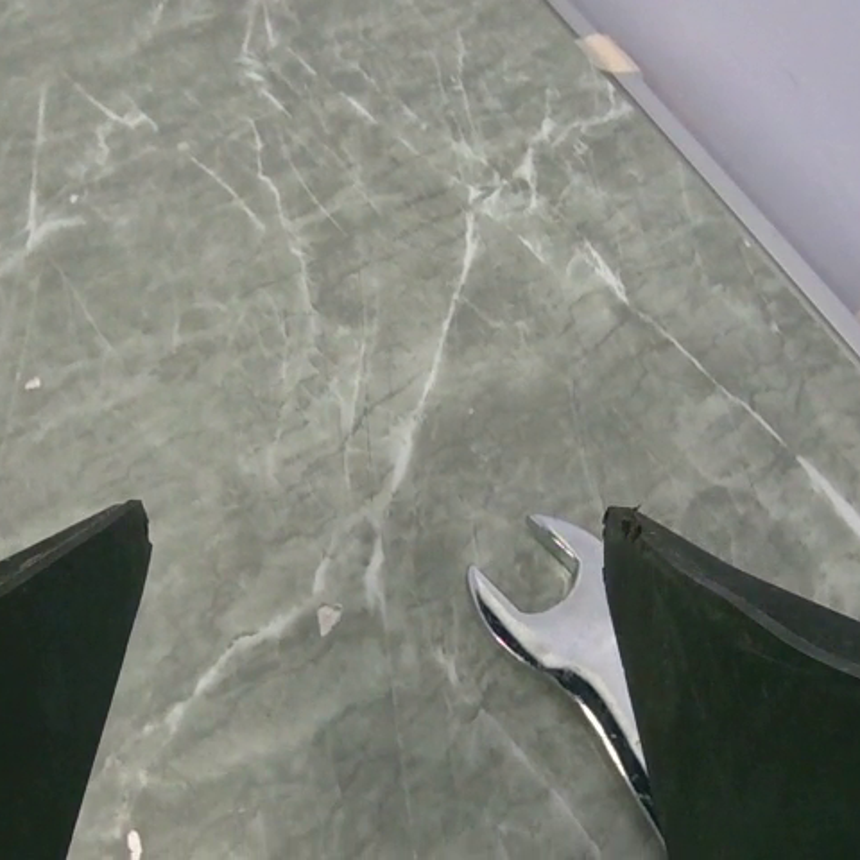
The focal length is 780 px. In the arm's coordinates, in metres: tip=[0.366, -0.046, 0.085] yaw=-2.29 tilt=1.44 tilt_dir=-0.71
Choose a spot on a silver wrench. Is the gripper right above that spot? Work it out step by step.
Silver wrench: at (561, 640)
Going straight down, the gripper lands at: (390, 650)
Error right in the picture ≈ 0.047 m
Error up in the picture ≈ 0.000 m
Picture right, in the arm's axes = (cos(yaw), sin(yaw)) = (cos(-2.29), sin(-2.29)) = (-0.659, -0.752)
Picture up, in the arm's axes = (-sin(yaw), cos(yaw)) = (0.752, -0.659)
Move = error right × picture right + error up × picture up = 0.047 × (-0.659, -0.752) + 0.000 × (0.752, -0.659) = (-0.031, -0.035) m
Target = tip + move = (0.366, -0.046) + (-0.031, -0.035) = (0.335, -0.081) m
Distance to move = √((-0.031)² + (-0.035)²) = 0.047 m
Lined up (within 0.02 m)? 0.047 ≥ 0.02, so no
